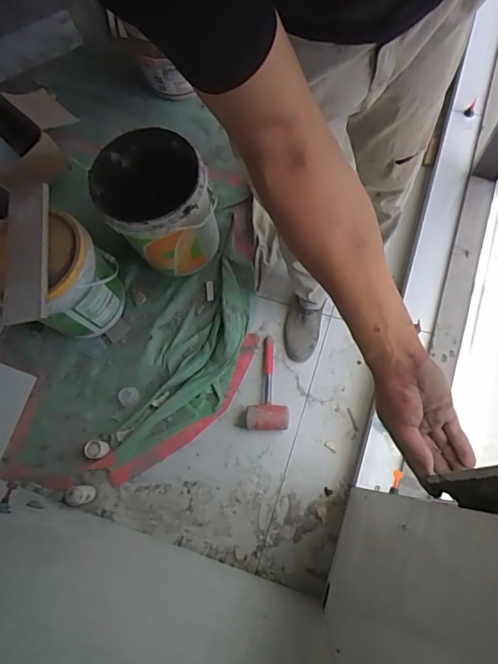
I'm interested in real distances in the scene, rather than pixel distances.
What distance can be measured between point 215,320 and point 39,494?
0.741 meters

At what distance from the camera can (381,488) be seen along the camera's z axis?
47.63 inches

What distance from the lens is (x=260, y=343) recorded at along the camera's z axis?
149.7 cm

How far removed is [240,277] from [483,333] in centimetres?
76.2

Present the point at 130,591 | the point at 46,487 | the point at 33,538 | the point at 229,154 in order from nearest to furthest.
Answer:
the point at 33,538
the point at 130,591
the point at 46,487
the point at 229,154

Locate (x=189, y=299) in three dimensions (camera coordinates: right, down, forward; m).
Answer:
(-0.201, -0.110, 1.565)

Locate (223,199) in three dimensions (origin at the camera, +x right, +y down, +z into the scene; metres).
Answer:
(-0.090, -0.470, 1.629)

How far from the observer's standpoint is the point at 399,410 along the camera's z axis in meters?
0.523

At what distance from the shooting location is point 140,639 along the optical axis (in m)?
1.240

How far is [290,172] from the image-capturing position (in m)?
0.443

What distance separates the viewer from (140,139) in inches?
58.44

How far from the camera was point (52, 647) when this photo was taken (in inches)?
45.87

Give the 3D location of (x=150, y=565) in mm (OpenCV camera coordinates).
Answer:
(-278, 664, 1304)

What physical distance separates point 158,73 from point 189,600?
6.011 feet

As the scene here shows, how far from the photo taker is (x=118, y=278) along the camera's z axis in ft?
5.093

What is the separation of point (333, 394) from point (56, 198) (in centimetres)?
113.7

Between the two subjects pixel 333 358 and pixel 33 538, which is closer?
pixel 33 538

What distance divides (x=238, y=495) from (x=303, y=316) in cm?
57.1

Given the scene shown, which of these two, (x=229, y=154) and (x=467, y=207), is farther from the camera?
(x=229, y=154)

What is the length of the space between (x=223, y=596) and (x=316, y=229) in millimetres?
1178

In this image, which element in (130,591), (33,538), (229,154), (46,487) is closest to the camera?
(33,538)

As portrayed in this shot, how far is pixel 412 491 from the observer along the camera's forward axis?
1161 mm
